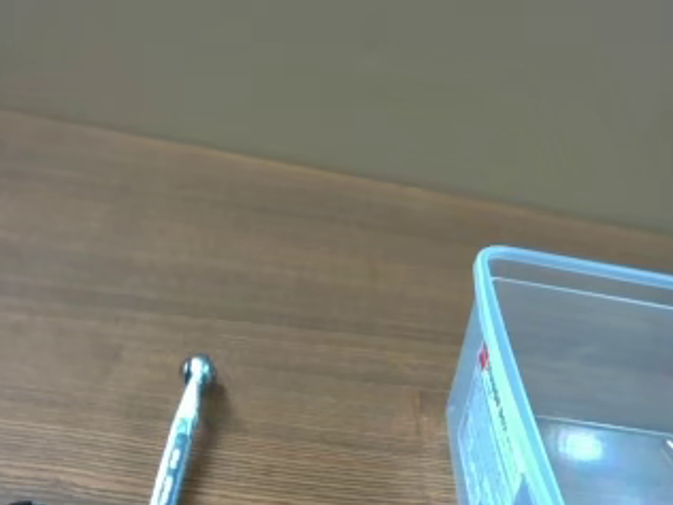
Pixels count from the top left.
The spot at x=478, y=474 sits 277 millimetres from the camera.
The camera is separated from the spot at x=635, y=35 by 552 millimetres.
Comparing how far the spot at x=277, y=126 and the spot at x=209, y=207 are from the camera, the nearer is the spot at x=209, y=207.
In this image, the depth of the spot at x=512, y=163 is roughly 612 millimetres.
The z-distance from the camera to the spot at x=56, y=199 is 489 millimetres.
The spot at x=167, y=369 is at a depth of 360 millimetres.
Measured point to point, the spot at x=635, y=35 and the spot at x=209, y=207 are 366 millimetres apart.
